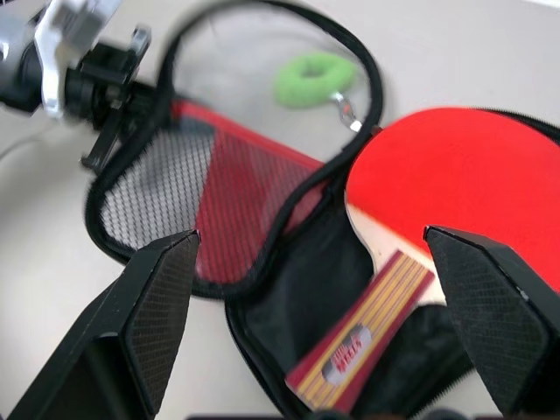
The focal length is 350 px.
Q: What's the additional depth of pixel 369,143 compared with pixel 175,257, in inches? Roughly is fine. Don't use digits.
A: Seven inches
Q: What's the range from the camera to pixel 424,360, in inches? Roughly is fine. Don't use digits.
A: Seven inches
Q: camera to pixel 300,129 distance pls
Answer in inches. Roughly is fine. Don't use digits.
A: Eleven inches
